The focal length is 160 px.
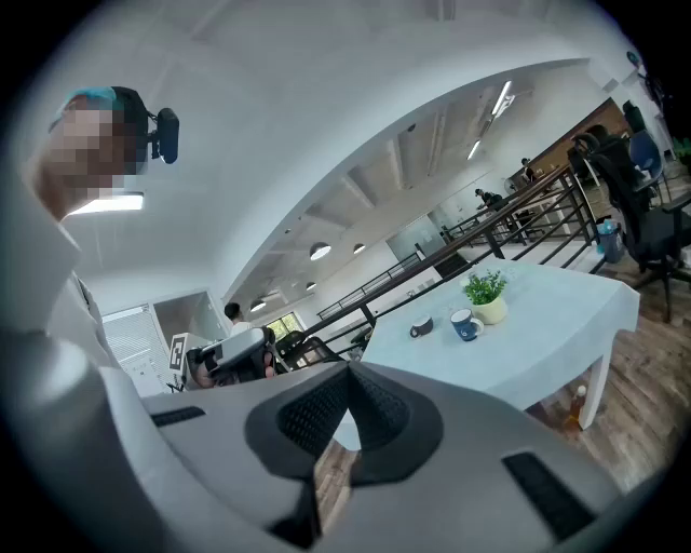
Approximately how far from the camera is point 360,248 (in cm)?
634.5

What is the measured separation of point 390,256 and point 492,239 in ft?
18.012

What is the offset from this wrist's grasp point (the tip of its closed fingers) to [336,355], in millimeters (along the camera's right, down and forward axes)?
(-101, 733, 1415)

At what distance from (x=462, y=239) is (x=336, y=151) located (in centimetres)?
145.8

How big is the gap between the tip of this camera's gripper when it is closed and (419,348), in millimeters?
670

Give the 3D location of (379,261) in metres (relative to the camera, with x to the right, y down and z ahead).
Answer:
(1.328, -0.613, 6.586)

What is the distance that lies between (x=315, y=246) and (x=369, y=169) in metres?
2.911

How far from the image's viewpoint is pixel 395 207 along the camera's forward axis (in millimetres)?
6477

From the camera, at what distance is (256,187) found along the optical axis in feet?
6.099

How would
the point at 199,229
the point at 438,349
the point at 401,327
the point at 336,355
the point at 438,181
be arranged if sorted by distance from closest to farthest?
the point at 438,349, the point at 401,327, the point at 336,355, the point at 199,229, the point at 438,181

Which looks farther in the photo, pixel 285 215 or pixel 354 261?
pixel 354 261

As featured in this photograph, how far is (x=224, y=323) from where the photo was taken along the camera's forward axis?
2170 millimetres

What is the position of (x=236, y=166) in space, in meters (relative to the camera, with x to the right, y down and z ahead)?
(-1.614, -1.613, 1.847)

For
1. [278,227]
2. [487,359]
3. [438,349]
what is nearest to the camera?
[487,359]

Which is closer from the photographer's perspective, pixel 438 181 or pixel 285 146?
pixel 285 146

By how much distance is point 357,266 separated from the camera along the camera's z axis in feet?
22.281

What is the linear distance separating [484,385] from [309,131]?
2443mm

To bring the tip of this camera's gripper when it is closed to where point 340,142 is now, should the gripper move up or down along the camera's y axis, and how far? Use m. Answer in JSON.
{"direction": "up", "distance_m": 1.435}

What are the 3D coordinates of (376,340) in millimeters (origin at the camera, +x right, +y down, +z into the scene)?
(191, 420, 1019)

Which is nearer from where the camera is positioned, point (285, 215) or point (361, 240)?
point (285, 215)

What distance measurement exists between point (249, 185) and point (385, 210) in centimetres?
577.8

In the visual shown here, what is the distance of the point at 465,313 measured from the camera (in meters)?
0.479

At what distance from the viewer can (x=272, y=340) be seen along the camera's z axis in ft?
0.689

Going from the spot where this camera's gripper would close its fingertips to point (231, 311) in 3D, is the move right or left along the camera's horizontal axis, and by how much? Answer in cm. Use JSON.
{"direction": "left", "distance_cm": 139.1}

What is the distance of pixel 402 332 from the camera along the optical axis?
2.930 feet

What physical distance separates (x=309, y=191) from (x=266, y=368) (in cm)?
172.4

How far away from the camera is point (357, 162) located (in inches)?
59.68
